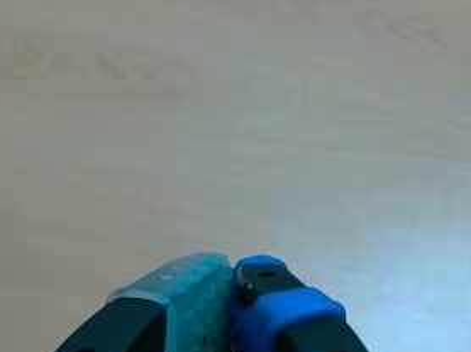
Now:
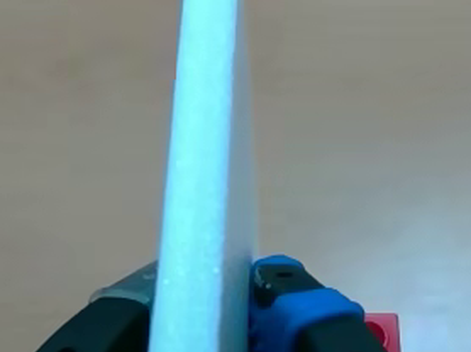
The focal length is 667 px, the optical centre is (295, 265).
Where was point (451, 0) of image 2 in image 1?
out of view
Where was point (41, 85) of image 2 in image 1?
[280, 9]
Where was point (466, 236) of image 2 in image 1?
out of view
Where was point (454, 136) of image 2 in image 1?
out of view
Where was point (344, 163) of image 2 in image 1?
out of view
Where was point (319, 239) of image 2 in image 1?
[453, 153]
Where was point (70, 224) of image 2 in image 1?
[296, 103]
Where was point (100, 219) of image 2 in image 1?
[315, 105]
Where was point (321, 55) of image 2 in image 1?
out of view
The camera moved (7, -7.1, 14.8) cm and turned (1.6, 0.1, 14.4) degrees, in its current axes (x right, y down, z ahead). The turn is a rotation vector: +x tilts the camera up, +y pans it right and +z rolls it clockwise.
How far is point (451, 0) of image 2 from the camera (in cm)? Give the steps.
Same point in image 1: out of view, so can't triangulate
Estimated depth ~ 34.6 cm
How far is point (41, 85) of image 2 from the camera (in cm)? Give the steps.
Same point in image 1: (280, 9)
Lens distortion: small
Corrected for the turn = (280, 9) rotated by (-1.6, -0.1, -14.4) degrees = (219, 42)
Shift in x = 219 - 41 = 178 px
Pixels from centre = 219 - 295 = -76 px
Depth = (focal length * move right - pixels from centre * move ahead) / shift = (667 * 7 - (-76) * 14.8) / 178 = (4669 - (-1124.8)) / 178 = 5793.8 / 178 = 32.5 cm
